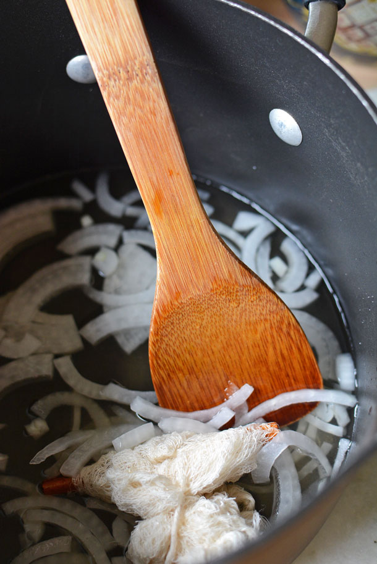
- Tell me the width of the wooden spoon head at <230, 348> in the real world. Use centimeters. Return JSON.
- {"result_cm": 6.8}
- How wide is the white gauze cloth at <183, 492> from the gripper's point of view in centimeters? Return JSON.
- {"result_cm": 6.5}
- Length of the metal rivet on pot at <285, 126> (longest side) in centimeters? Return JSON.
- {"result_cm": 1.9}
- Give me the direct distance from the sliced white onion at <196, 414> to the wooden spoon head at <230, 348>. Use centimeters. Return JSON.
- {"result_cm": 3.1}
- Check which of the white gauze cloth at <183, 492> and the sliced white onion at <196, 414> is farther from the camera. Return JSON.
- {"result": "sliced white onion"}
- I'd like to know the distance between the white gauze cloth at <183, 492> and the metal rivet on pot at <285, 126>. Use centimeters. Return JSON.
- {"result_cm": 15.9}
